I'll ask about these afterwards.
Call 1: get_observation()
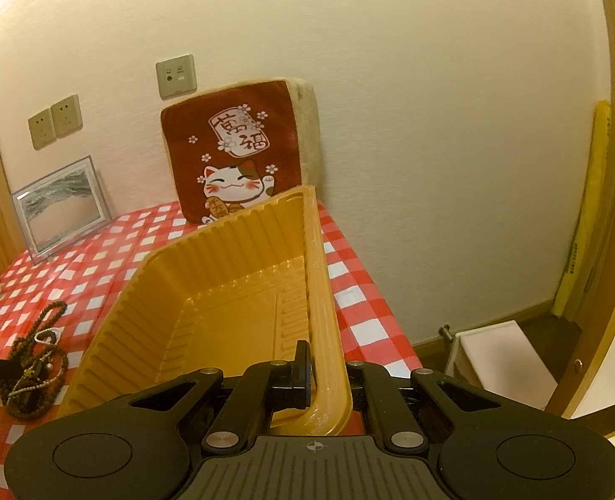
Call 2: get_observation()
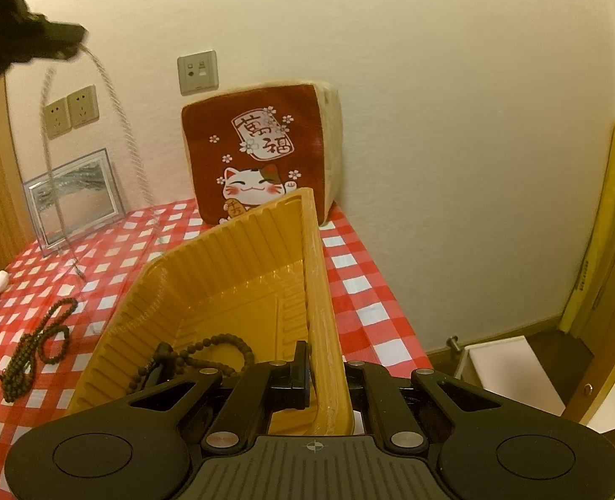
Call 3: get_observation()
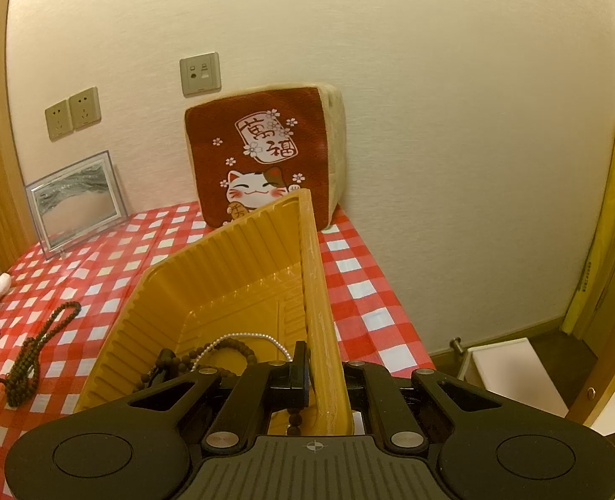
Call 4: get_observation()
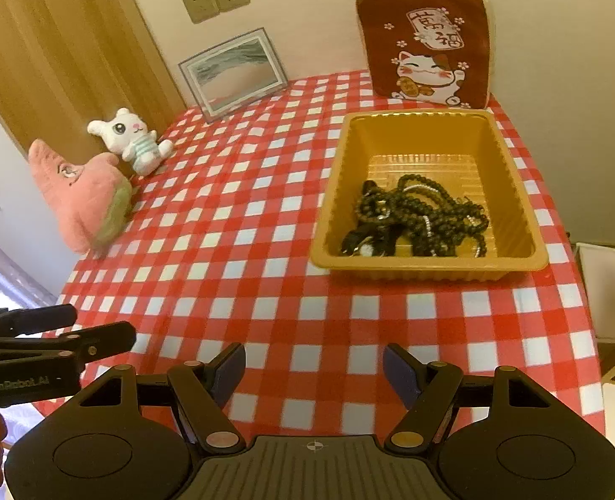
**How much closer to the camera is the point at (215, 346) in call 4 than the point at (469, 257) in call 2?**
56.7 centimeters.

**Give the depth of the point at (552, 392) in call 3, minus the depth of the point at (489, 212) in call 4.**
25.9 centimeters.

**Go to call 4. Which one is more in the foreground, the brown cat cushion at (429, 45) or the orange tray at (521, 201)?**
The orange tray.

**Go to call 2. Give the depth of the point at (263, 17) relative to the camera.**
About 52.4 centimeters.

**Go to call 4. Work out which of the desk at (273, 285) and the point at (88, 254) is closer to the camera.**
The desk at (273, 285).

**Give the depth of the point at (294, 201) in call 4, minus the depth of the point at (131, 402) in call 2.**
36.5 centimeters.

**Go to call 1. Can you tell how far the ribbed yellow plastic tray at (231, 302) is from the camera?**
About 28.2 centimeters.

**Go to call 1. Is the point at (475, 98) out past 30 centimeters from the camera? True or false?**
True.

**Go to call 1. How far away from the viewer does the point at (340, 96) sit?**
About 65.3 centimeters.

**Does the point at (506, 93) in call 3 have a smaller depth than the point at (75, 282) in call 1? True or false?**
False.

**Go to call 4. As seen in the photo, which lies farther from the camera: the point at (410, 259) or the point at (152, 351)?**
The point at (152, 351).

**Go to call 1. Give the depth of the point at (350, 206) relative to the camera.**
About 78.2 centimeters.

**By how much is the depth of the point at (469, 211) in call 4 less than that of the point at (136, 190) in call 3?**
32.7 centimeters.

